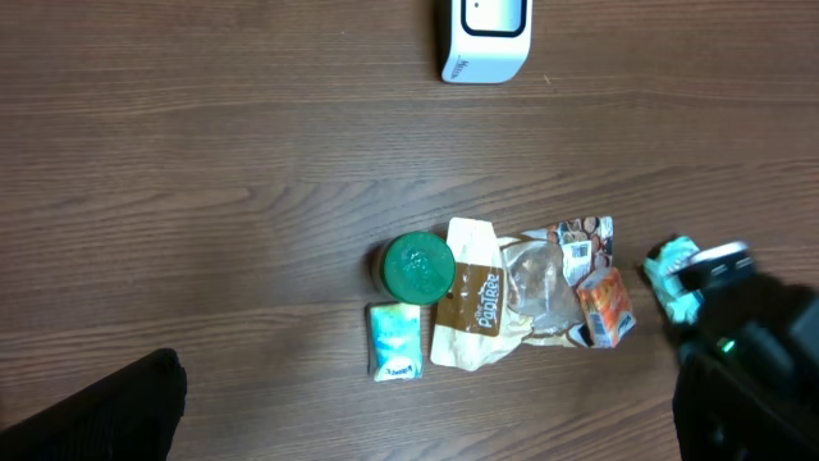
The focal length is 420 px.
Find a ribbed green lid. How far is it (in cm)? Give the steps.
Position in the image: (419, 260)
Endpoints: (381, 268), (454, 268)
Apparent span = 454 - 381 = 73 px
Physical span ≈ 6.6 cm
Depth = focal length * physical span / apparent span = 420 * 6.6 / 73 = 38.0 cm
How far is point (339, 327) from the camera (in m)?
0.43
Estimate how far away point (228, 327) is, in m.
0.41
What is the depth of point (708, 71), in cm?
57.6
